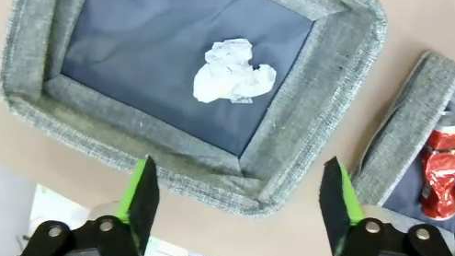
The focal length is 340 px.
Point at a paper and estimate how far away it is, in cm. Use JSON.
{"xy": [228, 76], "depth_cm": 30.5}
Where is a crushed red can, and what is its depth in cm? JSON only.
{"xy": [442, 154], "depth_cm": 31.2}
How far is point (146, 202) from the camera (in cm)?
11.8
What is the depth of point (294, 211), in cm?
37.2
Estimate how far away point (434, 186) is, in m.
0.32
